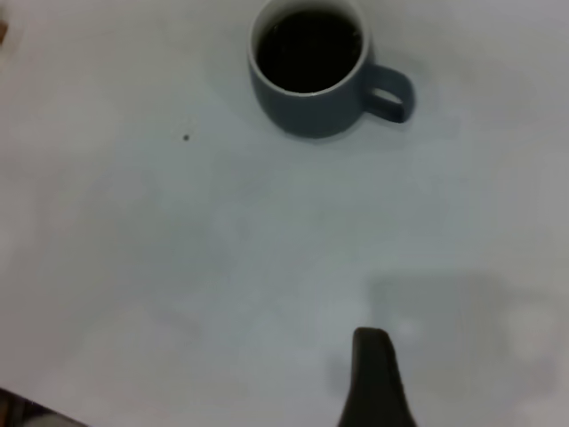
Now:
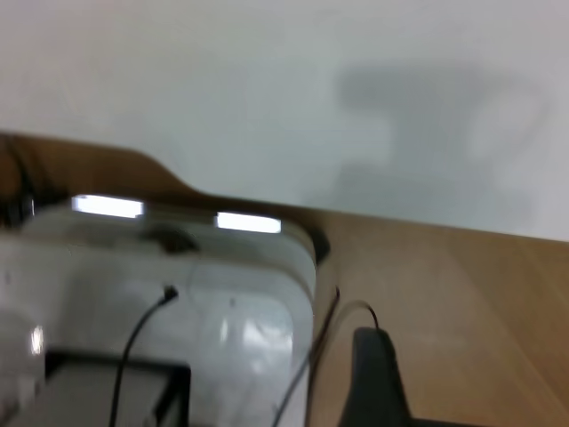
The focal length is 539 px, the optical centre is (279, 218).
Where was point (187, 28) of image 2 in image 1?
[208, 345]
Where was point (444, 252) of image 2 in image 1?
out of view
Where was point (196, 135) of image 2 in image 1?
out of view
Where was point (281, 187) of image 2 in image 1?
out of view
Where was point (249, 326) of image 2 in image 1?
out of view
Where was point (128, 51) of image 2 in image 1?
[151, 351]
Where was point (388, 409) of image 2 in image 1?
on the gripper
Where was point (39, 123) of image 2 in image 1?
[50, 395]
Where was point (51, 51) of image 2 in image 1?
[84, 334]
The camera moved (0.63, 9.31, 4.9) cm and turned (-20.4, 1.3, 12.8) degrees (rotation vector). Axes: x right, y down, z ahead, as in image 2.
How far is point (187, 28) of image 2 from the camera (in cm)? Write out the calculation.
In image 1: (208, 345)
Lens distortion: small
Corrected for the turn = (208, 345) rotated by (20.4, -1.3, -12.8) degrees = (205, 166)
Parallax in y = 166 - 28 = 138 px
Pixels from centre = 166 - 218 = -52 px
Depth = (focal length * move down - pixels from centre * move ahead) / parallax = (539 * 9.31 - (-52) * 4.9) / 138 = (5018.09 - (-254.8)) / 138 = 5272.89 / 138 = 38.2 cm
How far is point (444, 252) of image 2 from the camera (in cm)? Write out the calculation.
In image 1: out of view, so can't triangulate
Estimated depth ≈ 43.0 cm
